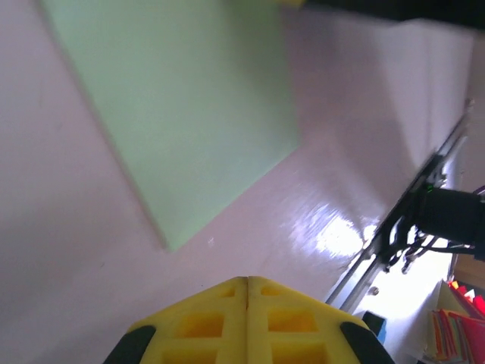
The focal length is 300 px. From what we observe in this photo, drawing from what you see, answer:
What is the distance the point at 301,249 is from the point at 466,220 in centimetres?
23.8

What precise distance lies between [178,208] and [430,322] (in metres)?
0.698

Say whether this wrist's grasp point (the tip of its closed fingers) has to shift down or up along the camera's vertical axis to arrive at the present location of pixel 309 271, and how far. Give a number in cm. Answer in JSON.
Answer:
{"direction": "down", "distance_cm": 3.1}

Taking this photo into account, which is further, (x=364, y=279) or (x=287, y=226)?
(x=364, y=279)

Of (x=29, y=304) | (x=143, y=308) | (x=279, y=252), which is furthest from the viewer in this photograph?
(x=279, y=252)

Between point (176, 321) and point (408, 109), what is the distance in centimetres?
32.6

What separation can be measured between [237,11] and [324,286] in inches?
8.22

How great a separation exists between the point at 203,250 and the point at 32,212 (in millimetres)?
72

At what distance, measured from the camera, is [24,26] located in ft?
0.258

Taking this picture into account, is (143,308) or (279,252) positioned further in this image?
(279,252)

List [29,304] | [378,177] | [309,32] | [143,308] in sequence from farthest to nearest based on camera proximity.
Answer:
[378,177] → [309,32] → [143,308] → [29,304]

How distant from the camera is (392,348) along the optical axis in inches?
17.69

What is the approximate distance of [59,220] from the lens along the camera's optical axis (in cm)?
9.3

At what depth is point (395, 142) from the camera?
11.69 inches

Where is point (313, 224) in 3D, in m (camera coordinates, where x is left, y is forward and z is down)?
(-0.050, 0.211, 0.030)

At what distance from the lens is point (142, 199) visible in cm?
11.3

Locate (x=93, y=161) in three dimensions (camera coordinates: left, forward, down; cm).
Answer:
(4.9, 9.7, -0.7)

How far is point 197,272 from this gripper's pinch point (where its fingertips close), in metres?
0.052

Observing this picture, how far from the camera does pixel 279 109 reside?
0.523 feet

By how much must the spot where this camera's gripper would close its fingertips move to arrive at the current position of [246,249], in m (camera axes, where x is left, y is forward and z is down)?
(0.000, 0.069, 0.002)

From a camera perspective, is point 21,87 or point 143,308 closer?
point 21,87

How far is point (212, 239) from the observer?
0.143 meters

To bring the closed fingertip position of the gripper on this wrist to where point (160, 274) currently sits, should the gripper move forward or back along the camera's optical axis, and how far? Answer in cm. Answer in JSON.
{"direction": "forward", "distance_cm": 3.1}

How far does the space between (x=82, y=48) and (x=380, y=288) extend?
370mm

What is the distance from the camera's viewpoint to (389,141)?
285 mm

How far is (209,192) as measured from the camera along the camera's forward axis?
135 mm

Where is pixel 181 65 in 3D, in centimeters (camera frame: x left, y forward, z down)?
(2.3, 11.3, -4.5)
